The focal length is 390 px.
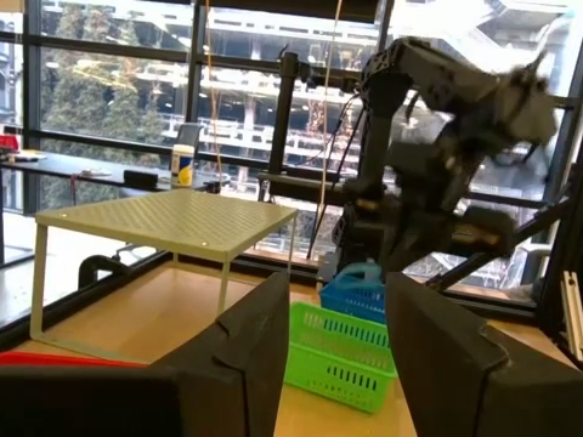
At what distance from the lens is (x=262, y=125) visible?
10.033ft

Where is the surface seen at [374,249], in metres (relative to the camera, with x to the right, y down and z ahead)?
(0.156, 0.058, 0.732)

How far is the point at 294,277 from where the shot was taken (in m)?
0.78

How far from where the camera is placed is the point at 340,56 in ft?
9.62

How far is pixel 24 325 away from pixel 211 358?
51.4 cm

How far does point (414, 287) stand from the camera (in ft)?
0.31

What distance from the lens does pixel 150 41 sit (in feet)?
10.37

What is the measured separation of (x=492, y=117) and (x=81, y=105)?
11.922ft

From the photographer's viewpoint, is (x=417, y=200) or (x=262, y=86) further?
(x=262, y=86)

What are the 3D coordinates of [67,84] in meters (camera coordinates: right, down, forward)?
(-1.877, -1.124, 3.320)

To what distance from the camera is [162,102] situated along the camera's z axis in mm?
3198

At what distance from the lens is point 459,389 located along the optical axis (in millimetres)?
65

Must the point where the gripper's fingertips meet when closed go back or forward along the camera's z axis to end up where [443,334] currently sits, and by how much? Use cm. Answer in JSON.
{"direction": "back", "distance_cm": 3.9}

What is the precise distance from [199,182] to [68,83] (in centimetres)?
193.8

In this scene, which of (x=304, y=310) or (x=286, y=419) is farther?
(x=304, y=310)

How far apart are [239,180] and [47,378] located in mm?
3134

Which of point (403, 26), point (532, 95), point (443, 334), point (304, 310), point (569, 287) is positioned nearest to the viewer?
point (443, 334)

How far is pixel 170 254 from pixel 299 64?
0.78 meters

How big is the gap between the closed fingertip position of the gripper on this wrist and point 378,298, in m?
0.52

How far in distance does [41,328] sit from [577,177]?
816 millimetres

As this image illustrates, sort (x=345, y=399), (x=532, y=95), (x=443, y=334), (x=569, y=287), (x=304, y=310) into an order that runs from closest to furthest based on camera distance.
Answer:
(x=443, y=334)
(x=532, y=95)
(x=345, y=399)
(x=304, y=310)
(x=569, y=287)

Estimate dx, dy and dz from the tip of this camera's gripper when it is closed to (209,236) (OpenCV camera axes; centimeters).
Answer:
(-10.3, 0.0, 33.1)

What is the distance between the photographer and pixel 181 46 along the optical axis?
312.3 centimetres

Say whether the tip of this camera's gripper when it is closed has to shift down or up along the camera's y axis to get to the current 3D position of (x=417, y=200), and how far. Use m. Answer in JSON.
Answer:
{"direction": "up", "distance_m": 0.039}

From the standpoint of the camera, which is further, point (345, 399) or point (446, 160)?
point (345, 399)

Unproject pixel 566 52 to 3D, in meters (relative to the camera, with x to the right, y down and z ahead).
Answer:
(1.870, -1.127, 2.617)

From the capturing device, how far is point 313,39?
9.743ft
